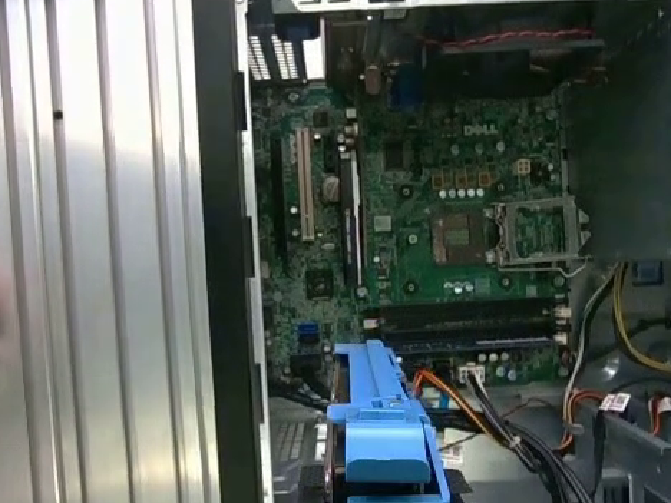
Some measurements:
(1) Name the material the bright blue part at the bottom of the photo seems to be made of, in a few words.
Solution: It looks like plastic.
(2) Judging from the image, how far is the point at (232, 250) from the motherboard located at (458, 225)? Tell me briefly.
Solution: approx 215 millimetres
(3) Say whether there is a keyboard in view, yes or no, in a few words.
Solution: No, there isn't.
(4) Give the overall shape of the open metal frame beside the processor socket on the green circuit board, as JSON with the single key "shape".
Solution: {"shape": "rectangular"}
